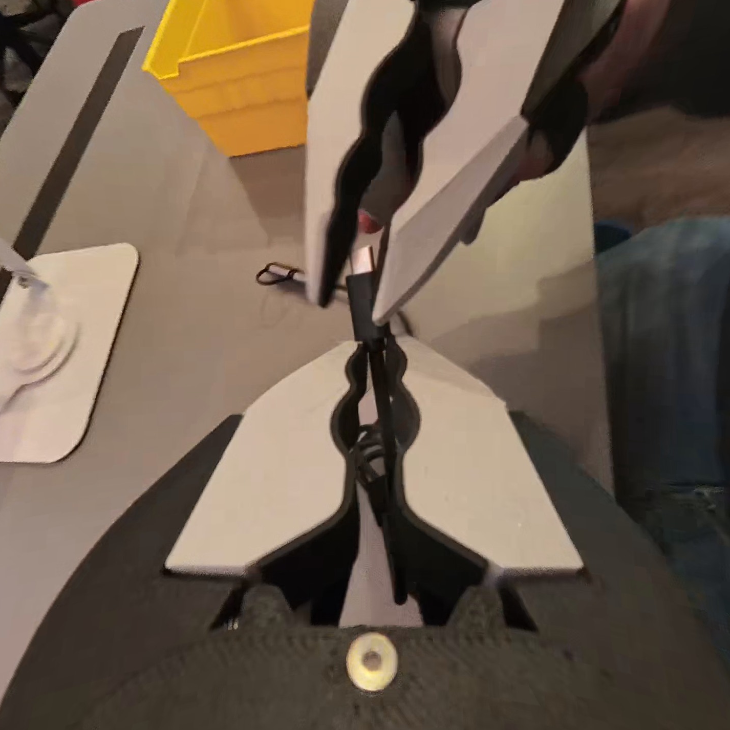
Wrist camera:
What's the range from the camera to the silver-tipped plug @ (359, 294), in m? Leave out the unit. 0.126
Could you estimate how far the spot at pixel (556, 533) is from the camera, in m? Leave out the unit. 0.066
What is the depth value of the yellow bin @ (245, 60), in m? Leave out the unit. 0.341
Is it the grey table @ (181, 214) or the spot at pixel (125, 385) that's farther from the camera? grey table @ (181, 214)
